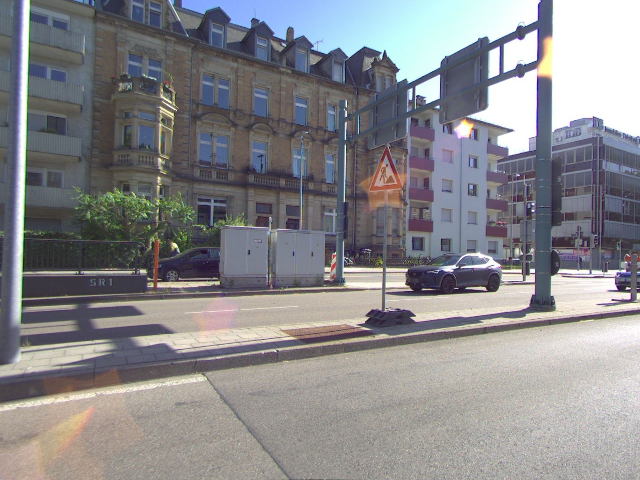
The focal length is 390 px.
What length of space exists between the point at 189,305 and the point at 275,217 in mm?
19056

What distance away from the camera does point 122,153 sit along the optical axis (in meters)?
22.6

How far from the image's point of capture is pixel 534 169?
30.0 ft

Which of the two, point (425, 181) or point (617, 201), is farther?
point (617, 201)

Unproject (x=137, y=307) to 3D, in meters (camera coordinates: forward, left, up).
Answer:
(9.63, 4.46, -1.59)

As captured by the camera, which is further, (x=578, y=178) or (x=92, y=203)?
(x=578, y=178)

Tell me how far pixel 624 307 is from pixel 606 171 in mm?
54248

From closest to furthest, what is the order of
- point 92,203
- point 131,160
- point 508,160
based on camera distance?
point 92,203, point 131,160, point 508,160

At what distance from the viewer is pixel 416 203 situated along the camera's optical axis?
37.9 meters

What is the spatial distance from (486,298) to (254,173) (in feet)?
64.1

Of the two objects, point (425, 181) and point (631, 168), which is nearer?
point (425, 181)

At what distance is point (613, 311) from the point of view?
9.24 m

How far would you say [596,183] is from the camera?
52277 mm

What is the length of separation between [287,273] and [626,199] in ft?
202

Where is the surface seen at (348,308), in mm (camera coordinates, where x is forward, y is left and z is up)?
(9836, -709, -1637)

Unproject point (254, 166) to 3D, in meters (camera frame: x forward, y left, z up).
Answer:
(33.07, 5.49, 5.95)

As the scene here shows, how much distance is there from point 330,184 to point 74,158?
57.5ft

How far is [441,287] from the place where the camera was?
16575mm

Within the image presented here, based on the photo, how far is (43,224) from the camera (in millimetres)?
22049

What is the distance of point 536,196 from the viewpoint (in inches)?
358

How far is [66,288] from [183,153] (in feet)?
51.8

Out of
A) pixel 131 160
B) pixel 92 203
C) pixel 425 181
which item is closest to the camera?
pixel 92 203

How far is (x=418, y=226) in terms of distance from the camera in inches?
1420
